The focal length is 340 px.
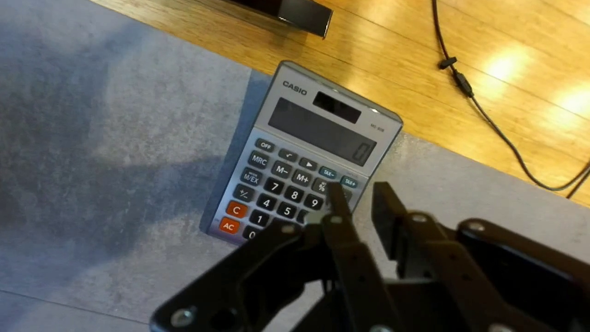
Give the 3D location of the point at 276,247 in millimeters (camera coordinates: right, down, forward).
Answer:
(-7, 26, 109)

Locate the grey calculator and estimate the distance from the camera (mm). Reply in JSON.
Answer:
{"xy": [318, 131], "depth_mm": 257}

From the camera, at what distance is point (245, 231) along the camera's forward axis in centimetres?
26.6

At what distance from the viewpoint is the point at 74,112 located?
0.244 m

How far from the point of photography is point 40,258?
25.7cm

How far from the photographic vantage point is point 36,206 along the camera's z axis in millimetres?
250

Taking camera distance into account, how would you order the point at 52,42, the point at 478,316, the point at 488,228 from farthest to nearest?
the point at 52,42 → the point at 488,228 → the point at 478,316

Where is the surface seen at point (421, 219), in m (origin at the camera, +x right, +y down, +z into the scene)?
(0.047, 0.020, 0.127)

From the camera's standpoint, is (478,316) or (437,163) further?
(437,163)

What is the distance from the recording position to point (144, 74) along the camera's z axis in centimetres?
24.7

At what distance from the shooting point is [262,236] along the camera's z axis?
0.115m

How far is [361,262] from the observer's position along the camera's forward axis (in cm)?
9.5

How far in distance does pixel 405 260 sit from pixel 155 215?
0.205m

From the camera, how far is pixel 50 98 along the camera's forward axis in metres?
0.240

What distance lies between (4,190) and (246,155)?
17.5 centimetres

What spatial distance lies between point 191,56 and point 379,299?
0.227 m

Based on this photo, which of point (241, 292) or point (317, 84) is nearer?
point (241, 292)

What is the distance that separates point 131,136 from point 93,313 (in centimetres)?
14.6
